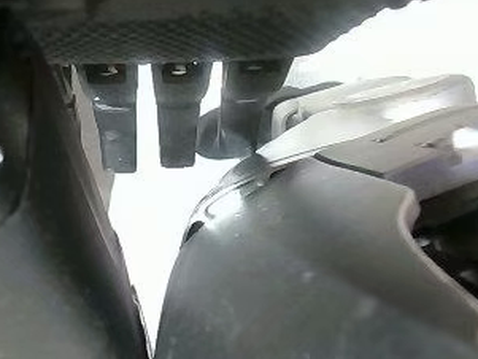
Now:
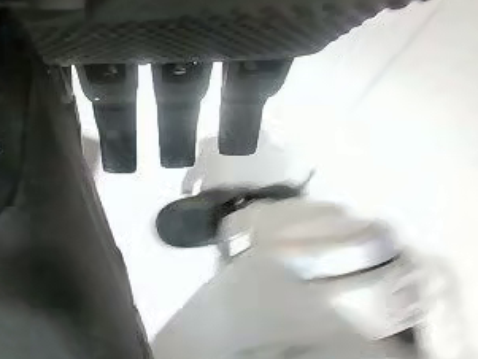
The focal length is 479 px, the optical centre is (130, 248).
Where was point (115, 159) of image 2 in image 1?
on the gripper
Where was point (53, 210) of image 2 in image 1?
on the gripper
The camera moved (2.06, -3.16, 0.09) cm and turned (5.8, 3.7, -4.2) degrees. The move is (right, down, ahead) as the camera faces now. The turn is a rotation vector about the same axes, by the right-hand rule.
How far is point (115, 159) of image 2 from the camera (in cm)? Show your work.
Match in image 1: it moves with the camera, so can't triangulate
Depth ≈ 15.5 cm
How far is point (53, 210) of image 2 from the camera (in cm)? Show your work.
Match in image 1: it moves with the camera, so can't triangulate
Depth ≈ 5.7 cm
